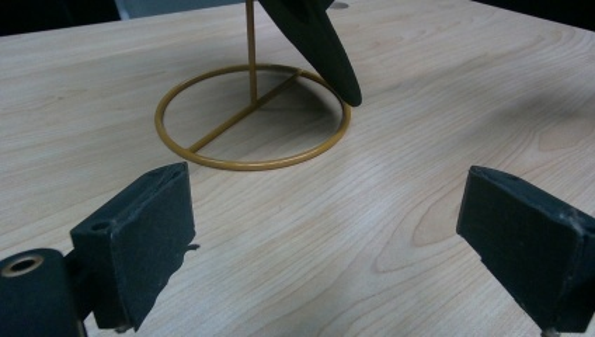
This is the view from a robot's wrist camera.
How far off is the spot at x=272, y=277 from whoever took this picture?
14.6 cm
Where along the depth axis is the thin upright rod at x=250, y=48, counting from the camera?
22.4 cm
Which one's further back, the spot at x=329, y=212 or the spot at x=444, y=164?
The spot at x=444, y=164
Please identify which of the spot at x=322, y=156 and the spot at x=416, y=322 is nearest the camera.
The spot at x=416, y=322
